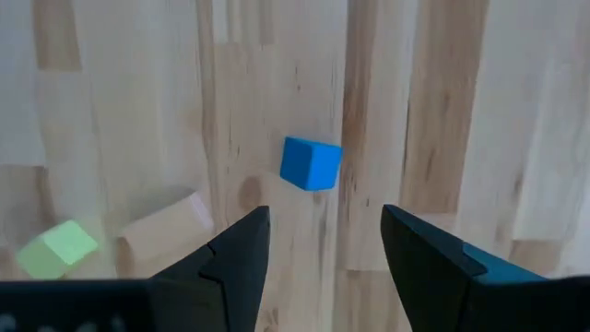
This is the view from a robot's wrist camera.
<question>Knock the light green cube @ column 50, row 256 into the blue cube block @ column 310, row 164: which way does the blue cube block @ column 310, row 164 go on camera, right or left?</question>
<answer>right</answer>
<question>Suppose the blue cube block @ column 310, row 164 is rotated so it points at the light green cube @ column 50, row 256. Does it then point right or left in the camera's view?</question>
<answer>left</answer>
